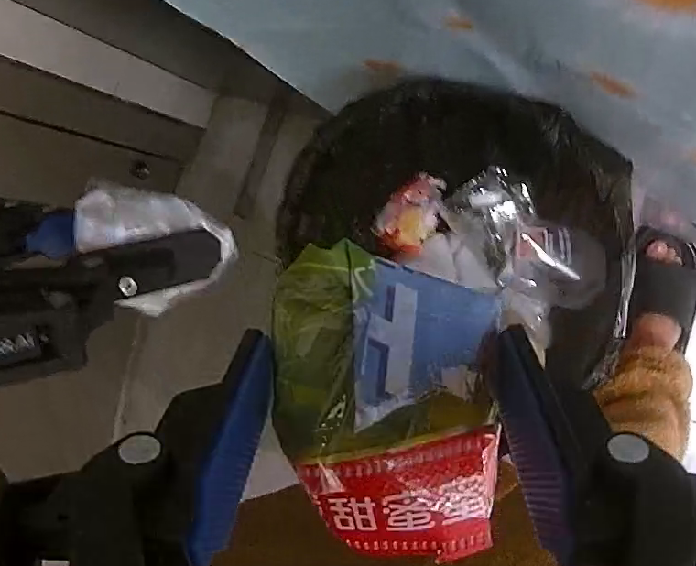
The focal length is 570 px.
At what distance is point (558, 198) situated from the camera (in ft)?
1.19

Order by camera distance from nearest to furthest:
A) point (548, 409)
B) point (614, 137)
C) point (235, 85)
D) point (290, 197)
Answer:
point (548, 409) → point (614, 137) → point (290, 197) → point (235, 85)

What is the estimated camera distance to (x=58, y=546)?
0.07 meters

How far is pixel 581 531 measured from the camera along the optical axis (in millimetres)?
69

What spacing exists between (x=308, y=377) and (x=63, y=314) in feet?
0.21

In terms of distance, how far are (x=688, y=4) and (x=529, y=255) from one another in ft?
0.90

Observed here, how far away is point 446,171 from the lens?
42.9cm

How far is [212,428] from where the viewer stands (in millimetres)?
89

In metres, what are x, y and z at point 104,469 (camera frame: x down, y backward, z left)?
(0.029, -0.077, 0.037)

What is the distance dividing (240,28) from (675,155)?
0.853 ft

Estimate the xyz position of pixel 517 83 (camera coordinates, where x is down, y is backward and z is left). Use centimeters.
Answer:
(-11.0, -29.0, -9.5)

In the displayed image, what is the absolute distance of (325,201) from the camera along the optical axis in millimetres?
407

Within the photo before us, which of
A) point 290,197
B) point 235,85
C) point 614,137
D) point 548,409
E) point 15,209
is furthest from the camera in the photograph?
point 235,85

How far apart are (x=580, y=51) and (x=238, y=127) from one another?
0.92 meters

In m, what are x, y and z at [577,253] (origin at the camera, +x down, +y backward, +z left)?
(-0.017, -0.356, -0.154)

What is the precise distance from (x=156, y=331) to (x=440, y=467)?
110.7 centimetres

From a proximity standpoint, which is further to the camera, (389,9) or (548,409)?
(389,9)

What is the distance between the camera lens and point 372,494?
0.11 metres

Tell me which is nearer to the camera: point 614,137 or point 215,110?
point 614,137

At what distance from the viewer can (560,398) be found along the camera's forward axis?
3.68 inches

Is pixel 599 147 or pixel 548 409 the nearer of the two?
pixel 548 409

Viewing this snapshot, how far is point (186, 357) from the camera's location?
3.604 feet

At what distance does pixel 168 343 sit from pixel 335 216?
80.4 cm
